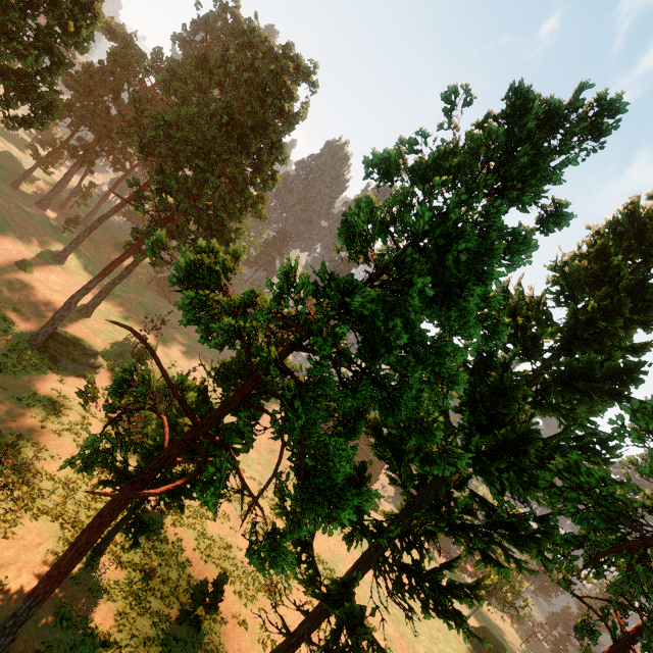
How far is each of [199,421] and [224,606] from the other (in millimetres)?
19424

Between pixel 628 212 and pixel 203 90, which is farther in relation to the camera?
pixel 203 90

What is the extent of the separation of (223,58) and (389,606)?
60679 millimetres

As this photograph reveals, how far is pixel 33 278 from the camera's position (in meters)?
33.5

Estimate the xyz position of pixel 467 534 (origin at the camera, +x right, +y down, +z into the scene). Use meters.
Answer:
(5.25, 7.72, 12.13)

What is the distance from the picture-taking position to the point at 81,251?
162 ft

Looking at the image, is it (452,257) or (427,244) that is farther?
(427,244)

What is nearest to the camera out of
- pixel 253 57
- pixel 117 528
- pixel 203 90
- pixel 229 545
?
pixel 117 528

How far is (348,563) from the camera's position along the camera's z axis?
35562 millimetres

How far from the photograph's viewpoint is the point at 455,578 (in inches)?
2219

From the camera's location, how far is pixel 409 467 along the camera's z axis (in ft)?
49.7

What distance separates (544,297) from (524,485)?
9.02m

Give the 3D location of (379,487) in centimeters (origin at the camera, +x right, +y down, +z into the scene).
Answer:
(1182, 3615, 7344)

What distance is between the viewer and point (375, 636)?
1121 inches

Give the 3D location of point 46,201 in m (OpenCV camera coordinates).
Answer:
(-41.17, -18.38, 48.00)

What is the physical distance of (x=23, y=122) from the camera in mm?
22109

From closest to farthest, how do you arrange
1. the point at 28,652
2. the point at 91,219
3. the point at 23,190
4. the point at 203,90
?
1. the point at 28,652
2. the point at 203,90
3. the point at 23,190
4. the point at 91,219

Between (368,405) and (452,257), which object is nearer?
(452,257)

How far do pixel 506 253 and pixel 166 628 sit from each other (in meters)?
23.0

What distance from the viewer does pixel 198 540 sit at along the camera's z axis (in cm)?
2359

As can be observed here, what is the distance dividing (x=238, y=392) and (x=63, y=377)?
26.1 metres

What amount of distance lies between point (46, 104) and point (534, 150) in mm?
29993

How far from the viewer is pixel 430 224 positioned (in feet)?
25.3
